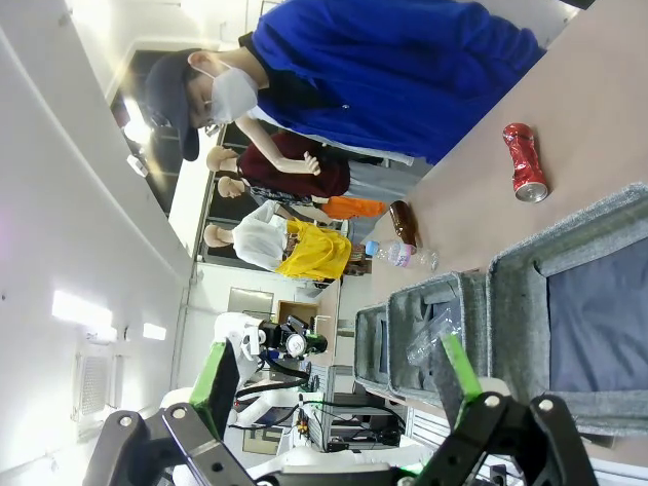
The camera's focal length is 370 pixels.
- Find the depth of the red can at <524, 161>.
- 0.492 m.
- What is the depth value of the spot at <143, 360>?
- 3.582 m.
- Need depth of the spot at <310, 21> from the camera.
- 0.606 m.
